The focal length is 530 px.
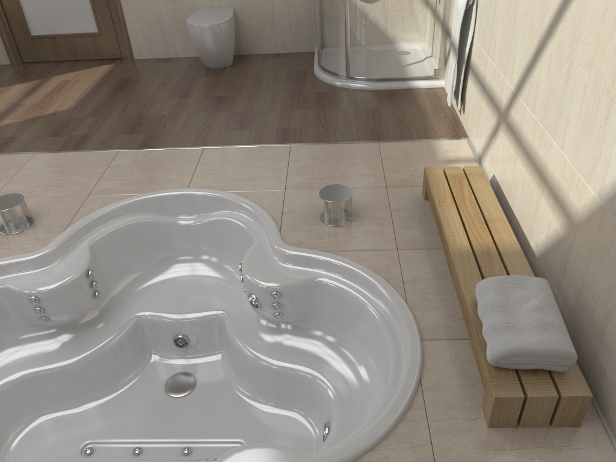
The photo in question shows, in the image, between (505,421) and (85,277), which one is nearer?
(505,421)

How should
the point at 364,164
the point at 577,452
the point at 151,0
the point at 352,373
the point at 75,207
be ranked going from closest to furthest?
the point at 577,452, the point at 352,373, the point at 75,207, the point at 364,164, the point at 151,0

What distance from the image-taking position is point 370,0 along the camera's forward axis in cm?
337

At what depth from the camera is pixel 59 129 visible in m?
3.40

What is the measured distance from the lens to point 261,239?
2.40 meters

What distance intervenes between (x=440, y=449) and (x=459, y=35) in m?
2.19

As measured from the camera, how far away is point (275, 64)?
166 inches

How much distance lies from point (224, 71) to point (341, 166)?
5.91 ft

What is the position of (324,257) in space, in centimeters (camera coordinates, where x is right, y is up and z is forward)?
(7, -11, 216)

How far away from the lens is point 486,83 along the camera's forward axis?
2.64 m

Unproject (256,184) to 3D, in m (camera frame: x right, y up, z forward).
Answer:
(-0.26, 0.24, 2.71)

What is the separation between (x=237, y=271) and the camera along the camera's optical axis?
2.70 m

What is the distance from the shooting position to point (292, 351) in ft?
7.56

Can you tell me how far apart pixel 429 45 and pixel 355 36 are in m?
0.49

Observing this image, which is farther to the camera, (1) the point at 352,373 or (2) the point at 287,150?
(2) the point at 287,150

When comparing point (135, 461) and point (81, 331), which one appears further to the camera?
point (81, 331)

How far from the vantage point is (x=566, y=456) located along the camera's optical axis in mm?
1443

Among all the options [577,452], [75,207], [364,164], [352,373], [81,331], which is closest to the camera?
[577,452]

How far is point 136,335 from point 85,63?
291 cm

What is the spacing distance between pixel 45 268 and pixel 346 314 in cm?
131

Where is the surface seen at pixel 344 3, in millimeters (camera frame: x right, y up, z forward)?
(236, 1474, 3453)

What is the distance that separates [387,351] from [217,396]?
0.94 m

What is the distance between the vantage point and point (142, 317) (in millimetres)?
2551
